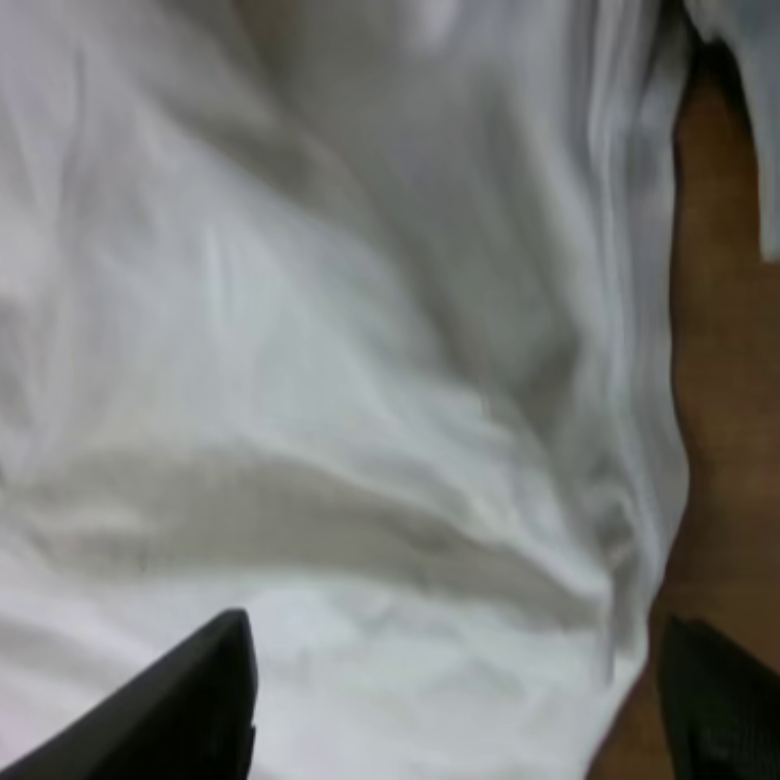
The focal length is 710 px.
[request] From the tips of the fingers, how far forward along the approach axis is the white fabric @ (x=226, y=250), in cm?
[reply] The white fabric @ (x=226, y=250) is 9.5 cm ahead.
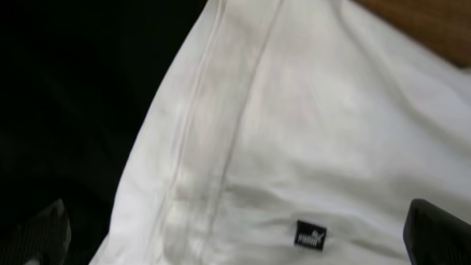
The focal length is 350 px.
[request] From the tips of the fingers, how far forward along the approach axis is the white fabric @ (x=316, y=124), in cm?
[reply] The white fabric @ (x=316, y=124) is 9.3 cm ahead.
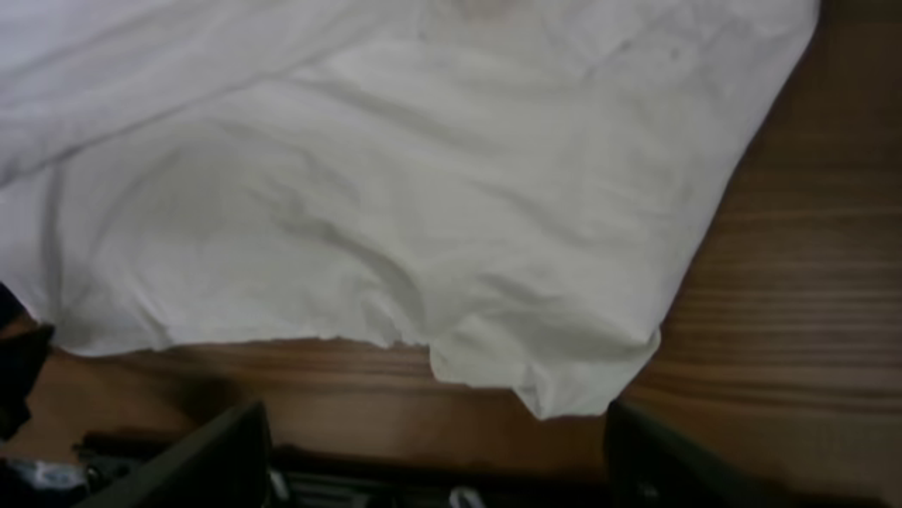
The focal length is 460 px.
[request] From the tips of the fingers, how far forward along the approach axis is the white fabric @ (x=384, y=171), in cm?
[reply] The white fabric @ (x=384, y=171) is 23.0 cm ahead.
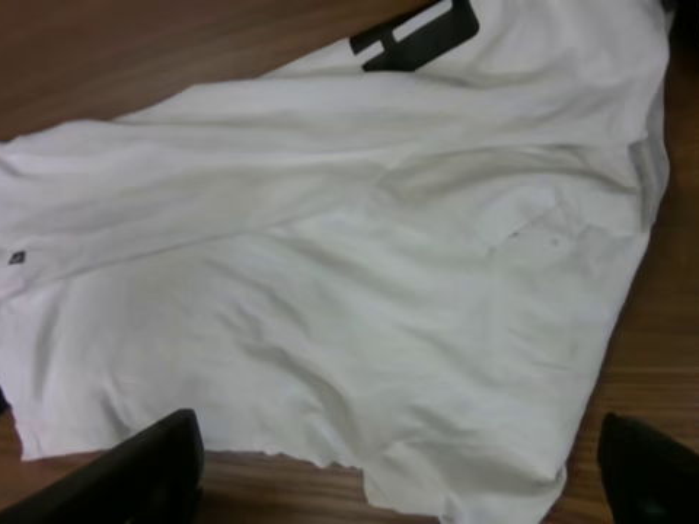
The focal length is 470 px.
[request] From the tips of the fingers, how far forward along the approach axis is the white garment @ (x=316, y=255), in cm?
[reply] The white garment @ (x=316, y=255) is 27.3 cm ahead.
